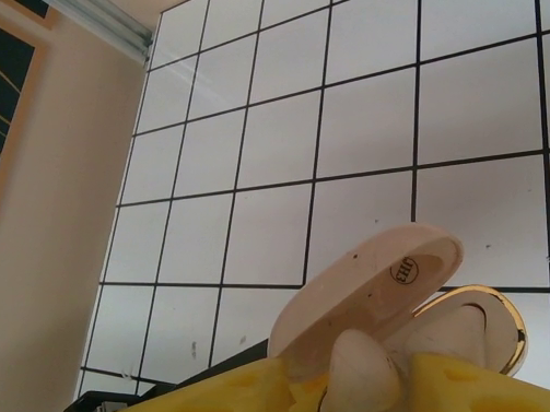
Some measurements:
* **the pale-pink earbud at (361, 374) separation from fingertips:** 3 millimeters
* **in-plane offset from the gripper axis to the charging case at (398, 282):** 12 millimeters to the right / 13 millimeters up
